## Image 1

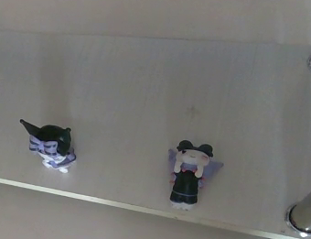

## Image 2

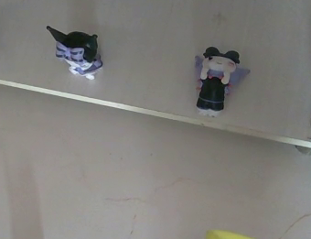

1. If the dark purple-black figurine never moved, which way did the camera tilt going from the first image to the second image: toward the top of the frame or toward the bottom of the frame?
toward the bottom of the frame
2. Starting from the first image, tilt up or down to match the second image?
down
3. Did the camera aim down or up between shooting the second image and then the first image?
up
